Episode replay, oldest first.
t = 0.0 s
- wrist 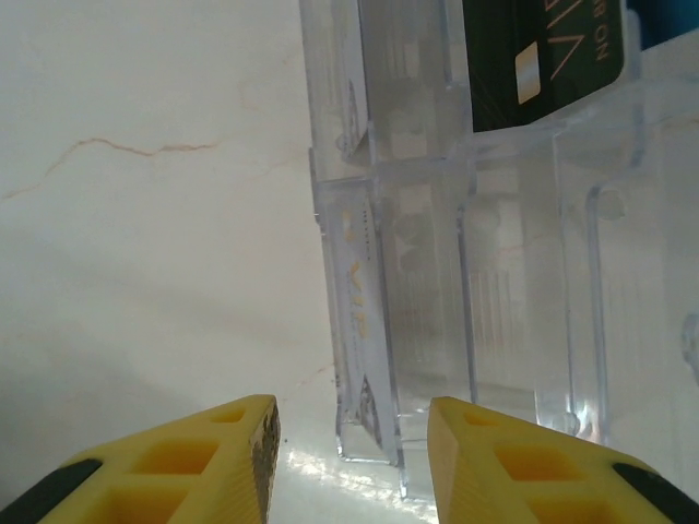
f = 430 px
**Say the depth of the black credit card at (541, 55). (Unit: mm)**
89 mm

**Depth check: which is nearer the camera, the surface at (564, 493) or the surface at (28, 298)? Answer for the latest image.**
the surface at (564, 493)

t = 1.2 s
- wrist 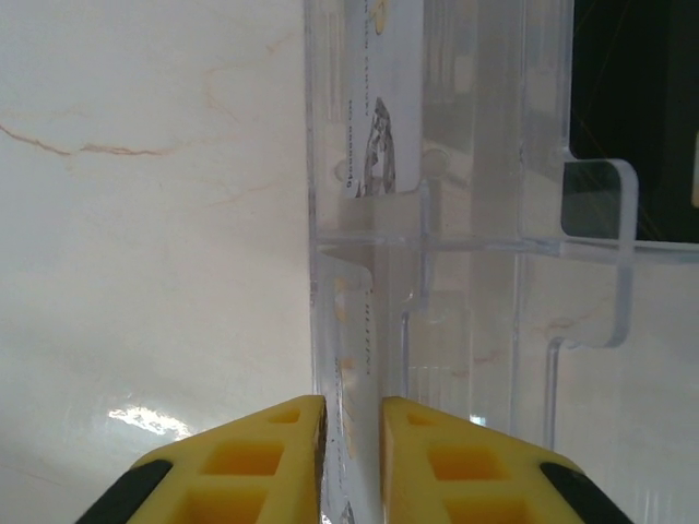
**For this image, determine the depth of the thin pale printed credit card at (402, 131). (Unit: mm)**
82 mm

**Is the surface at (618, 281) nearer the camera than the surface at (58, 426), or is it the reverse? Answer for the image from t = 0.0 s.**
the surface at (618, 281)

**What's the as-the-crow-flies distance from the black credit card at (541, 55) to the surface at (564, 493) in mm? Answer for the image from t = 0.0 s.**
82 mm

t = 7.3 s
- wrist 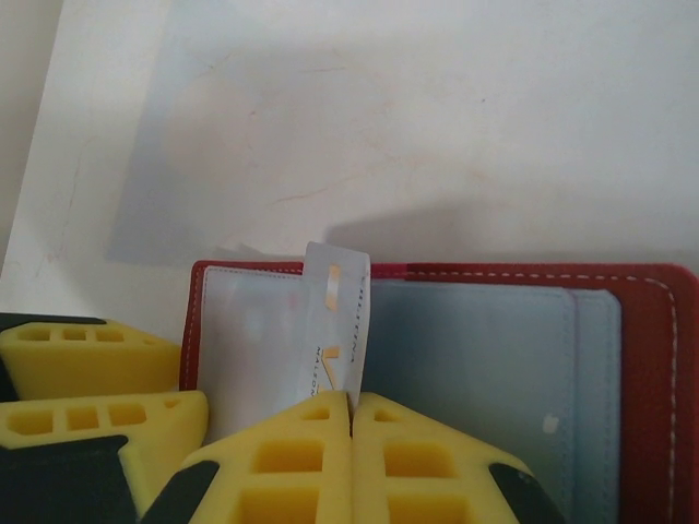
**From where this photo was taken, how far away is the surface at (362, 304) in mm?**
100 mm

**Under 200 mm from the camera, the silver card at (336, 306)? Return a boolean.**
true

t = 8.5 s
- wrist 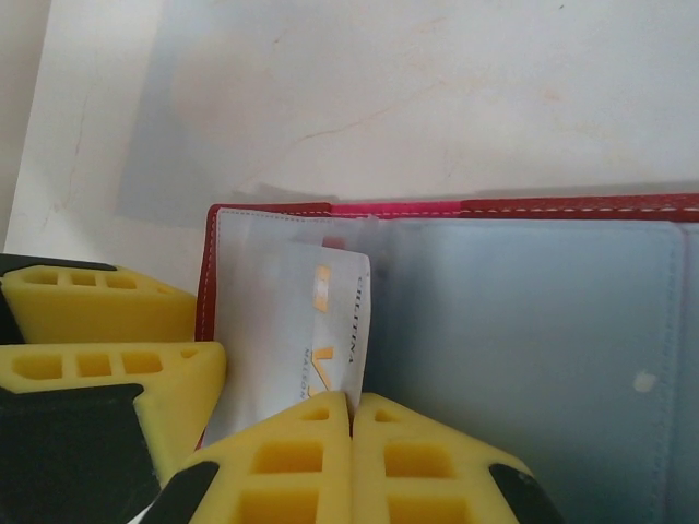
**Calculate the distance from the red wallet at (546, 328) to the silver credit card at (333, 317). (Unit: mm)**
47 mm

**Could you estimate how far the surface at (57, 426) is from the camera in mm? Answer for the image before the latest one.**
114 mm

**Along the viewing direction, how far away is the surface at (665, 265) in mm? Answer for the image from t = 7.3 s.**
76 mm

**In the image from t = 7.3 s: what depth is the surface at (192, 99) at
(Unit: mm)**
214 mm

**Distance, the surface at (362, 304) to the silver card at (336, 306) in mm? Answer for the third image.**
11 mm

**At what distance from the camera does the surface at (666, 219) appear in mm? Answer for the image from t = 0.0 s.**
152 mm

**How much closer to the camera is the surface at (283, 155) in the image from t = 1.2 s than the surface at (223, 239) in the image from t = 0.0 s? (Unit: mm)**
57 mm

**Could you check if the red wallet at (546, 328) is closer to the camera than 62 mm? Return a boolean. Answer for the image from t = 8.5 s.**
false

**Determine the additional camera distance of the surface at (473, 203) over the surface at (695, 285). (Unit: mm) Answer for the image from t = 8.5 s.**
28 mm

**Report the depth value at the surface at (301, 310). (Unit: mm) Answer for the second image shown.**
138 mm

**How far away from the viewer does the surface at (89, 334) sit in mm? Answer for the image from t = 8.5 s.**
146 mm

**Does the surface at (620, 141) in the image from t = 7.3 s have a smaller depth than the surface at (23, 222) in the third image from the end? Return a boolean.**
true

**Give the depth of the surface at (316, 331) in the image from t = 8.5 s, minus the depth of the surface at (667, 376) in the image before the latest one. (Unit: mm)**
37 mm

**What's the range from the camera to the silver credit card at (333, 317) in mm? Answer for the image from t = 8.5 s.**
104 mm

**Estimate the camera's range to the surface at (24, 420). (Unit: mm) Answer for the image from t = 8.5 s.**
89 mm

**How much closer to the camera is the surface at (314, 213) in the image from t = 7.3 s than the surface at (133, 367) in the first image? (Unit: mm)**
62 mm

